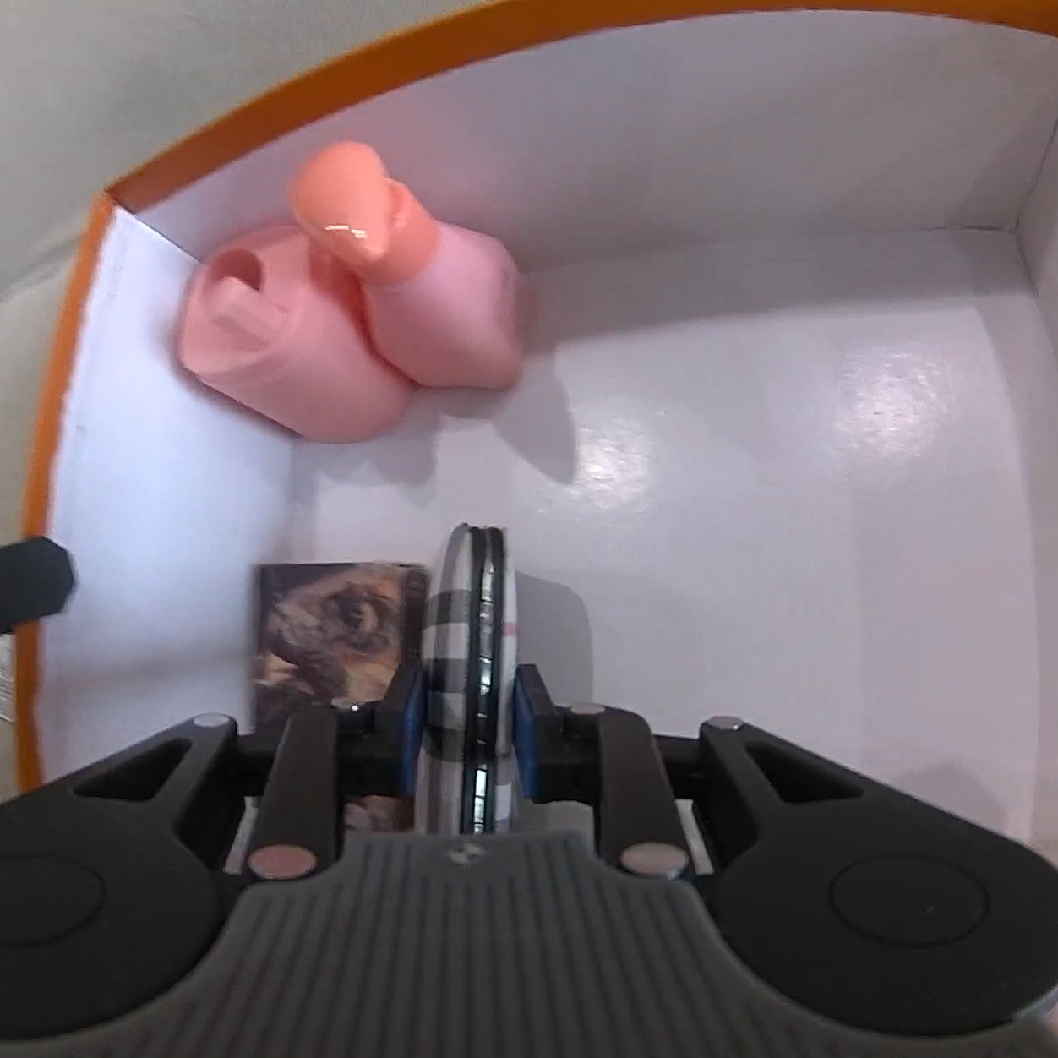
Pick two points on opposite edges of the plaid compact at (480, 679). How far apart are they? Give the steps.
Physical span ≈ 1.8 cm
Edges: (425, 678), (514, 681)
Span in pixels = √((514 − 425)² + (681 − 678)²) = 89 px
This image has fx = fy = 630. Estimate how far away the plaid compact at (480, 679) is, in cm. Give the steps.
Depth = focal length × physical span ÷ span in pixels = 630 × 1.8 ÷ 89 = 12.7 cm
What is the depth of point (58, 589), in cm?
12.9
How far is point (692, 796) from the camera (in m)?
0.084
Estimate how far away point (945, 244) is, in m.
0.153
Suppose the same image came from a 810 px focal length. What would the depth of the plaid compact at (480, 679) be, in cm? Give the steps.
Depth = focal length × physical span ÷ span in pixels = 810 × 1.8 ÷ 89 = 16.4 cm
